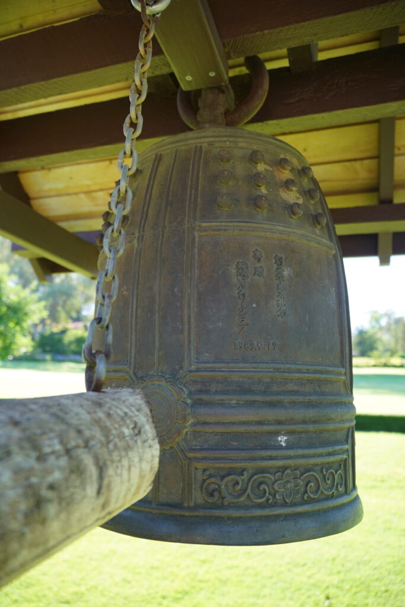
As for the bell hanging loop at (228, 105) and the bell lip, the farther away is the bell hanging loop.
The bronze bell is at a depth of 1.50 m.
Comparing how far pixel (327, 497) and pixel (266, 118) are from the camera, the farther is pixel (266, 118).
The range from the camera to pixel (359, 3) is 1.53 m.
